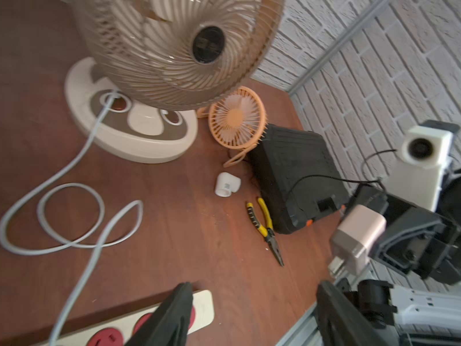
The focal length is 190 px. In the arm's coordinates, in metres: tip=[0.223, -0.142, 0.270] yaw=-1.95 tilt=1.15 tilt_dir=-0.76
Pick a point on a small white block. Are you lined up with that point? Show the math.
Small white block: pixel (227, 185)
Going straight down, the gripper lands at: (135, 297)
Offset right in the image: about 0.114 m
Offset up in the image: about 0.190 m
Image right, in the arm's axes = (cos(yaw), sin(yaw)) = (cos(-1.95), sin(-1.95)) = (-0.370, -0.929)
Image up, in the arm's axes = (-sin(yaw), cos(yaw)) = (0.929, -0.370)
Move = offset right * image right + offset up * image up = 0.114 * (-0.370, -0.929) + 0.190 * (0.929, -0.370) = (0.134, -0.176) m
Target = tip + move = (0.223, -0.142) + (0.134, -0.176) = (0.357, -0.318) m
Length of the move = sqrt(0.134^2 + (-0.176)^2) = 0.221 m
Lined up (within 0.02 m)? 0.221 >= 0.02, so no
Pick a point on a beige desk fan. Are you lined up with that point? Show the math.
Beige desk fan: pixel (168, 45)
Going straight down, the gripper lands at: (135, 297)
Offset right in the image: about -0.070 m (measured in the arm's xy plane; from this camera angle, the point appears right of the landing spot)
Offset up in the image: about 0.221 m
Image right, in the arm's axes = (cos(yaw), sin(yaw)) = (cos(-1.95), sin(-1.95)) = (-0.370, -0.929)
Image up, in the arm's axes = (-sin(yaw), cos(yaw)) = (0.929, -0.370)
Move = offset right * image right + offset up * image up = -0.070 * (-0.370, -0.929) + 0.221 * (0.929, -0.370) = (0.231, -0.017) m
Target = tip + move = (0.223, -0.142) + (0.231, -0.017) = (0.454, -0.159) m
Length of the move = sqrt(0.231^2 + (-0.017)^2) = 0.232 m
Lined up (within 0.02 m)? 0.232 >= 0.02, so no
